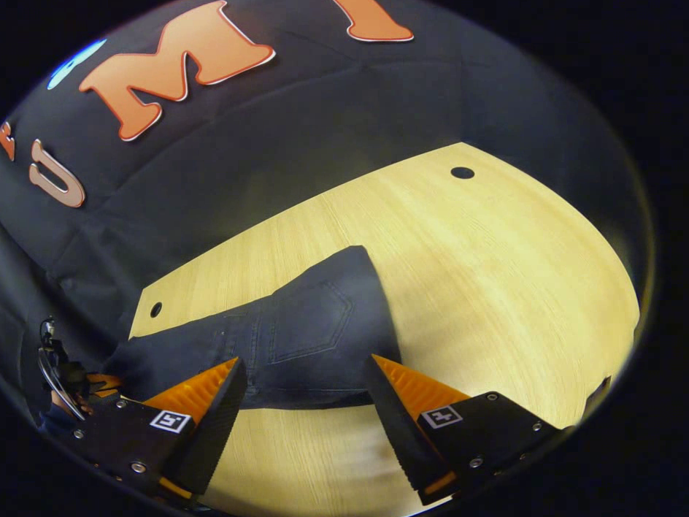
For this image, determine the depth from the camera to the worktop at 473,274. 28.6 cm
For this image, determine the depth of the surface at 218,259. 52.5 cm
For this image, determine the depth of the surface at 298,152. 44.0 cm
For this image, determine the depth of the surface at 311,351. 24.0 cm
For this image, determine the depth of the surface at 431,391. 9.8 cm
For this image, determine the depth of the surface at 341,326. 25.0 cm
